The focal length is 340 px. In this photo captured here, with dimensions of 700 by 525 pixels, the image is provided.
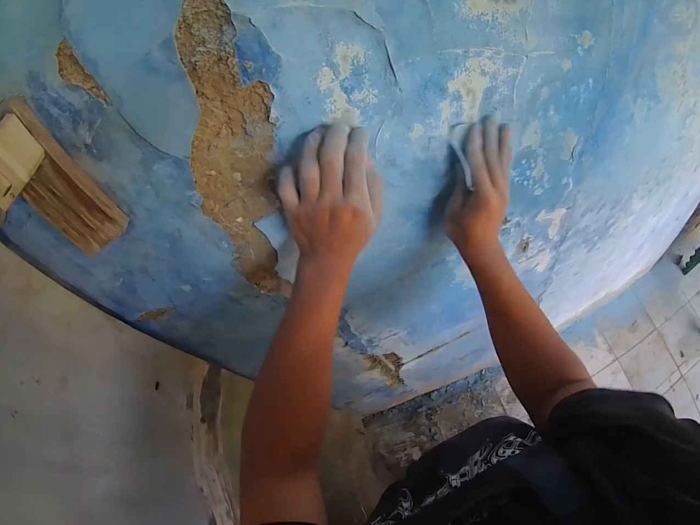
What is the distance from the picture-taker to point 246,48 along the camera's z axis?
8.53 inches

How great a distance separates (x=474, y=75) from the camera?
28.0cm

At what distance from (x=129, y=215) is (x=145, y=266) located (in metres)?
0.084

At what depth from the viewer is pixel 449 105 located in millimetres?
306

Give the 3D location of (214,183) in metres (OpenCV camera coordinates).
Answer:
(-0.136, -0.077, 0.311)

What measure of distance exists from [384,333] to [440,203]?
14.47 inches

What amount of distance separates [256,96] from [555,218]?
53.7 cm

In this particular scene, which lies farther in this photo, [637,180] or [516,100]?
[637,180]

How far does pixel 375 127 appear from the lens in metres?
0.309

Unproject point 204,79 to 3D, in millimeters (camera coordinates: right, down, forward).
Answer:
(-122, -145, 228)

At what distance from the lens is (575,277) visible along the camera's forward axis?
0.814 metres

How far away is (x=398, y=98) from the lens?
287mm

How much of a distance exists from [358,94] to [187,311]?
15.08 inches

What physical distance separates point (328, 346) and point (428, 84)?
0.284 m

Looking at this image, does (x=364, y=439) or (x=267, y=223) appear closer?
(x=267, y=223)

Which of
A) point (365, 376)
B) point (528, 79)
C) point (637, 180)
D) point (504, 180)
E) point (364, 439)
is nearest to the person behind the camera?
point (528, 79)

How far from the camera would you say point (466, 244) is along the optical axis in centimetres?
40.4

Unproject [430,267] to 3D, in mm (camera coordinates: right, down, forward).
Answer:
(133, 8, 548)

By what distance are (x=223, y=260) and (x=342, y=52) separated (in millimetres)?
274

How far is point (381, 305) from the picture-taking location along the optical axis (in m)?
0.608

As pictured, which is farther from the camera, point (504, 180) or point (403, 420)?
point (403, 420)

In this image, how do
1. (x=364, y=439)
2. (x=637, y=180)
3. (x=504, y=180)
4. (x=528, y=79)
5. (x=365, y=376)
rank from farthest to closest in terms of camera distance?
(x=364, y=439) > (x=365, y=376) > (x=637, y=180) > (x=504, y=180) > (x=528, y=79)

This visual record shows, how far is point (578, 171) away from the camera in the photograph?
17.11 inches
